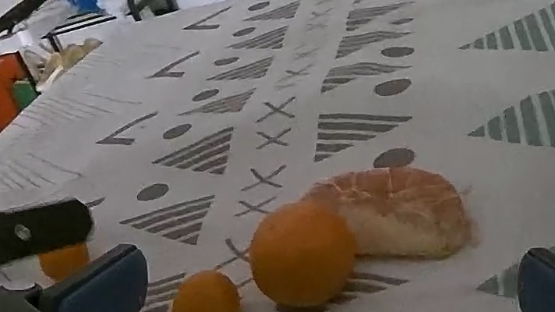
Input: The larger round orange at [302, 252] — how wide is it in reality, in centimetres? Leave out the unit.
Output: 4
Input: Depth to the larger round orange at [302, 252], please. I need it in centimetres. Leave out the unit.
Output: 20
